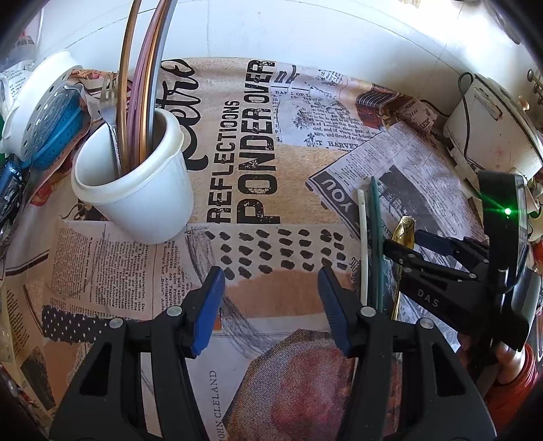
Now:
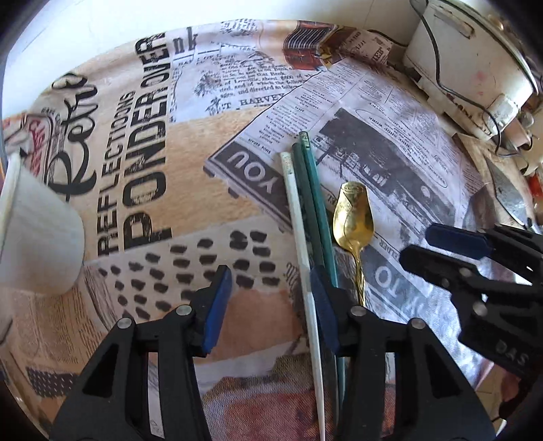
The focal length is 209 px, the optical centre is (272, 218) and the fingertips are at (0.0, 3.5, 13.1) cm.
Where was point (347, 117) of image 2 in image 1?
[396, 172]
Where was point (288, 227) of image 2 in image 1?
[356, 236]
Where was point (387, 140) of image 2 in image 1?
[420, 194]
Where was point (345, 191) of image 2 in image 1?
[403, 222]
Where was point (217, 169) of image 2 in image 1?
[315, 187]
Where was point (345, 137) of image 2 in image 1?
[394, 186]
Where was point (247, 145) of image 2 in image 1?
[334, 176]
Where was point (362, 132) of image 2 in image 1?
[405, 185]
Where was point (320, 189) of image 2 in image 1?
[380, 218]
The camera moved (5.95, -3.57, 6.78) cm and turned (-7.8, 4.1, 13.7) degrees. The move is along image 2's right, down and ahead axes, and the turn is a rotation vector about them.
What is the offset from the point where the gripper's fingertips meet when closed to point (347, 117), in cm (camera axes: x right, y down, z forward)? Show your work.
In image 1: (396, 172)
Lens distortion: too large to triangulate
Depth ~ 18.6 cm
Right of the camera ~ 7.7 cm
Down from the camera ~ -10.3 cm
Offset = (right, down, depth) - fingertips = (7.7, -10.3, 18.6) - (0.0, 3.5, 13.1) = (7.7, -13.8, 5.5) cm
Would the fingertips close on that exact spot? no
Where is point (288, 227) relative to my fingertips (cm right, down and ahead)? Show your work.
In image 1: (356, 236)
Lens distortion: too large to triangulate
Depth ~ 14.1 cm
Right of the camera = (x - centre x) * depth / focal length = (288 - 272) * 14.1 / 209 = 1.1 cm
Down from the camera = (y - centre y) * depth / focal length = (227 - 218) * 14.1 / 209 = 0.6 cm
Offset = (right, down, depth) - fingertips = (1.1, 0.6, 14.1) - (0.0, 3.5, 13.1) = (1.1, -2.9, 1.0) cm
Would the fingertips close on that exact spot? no
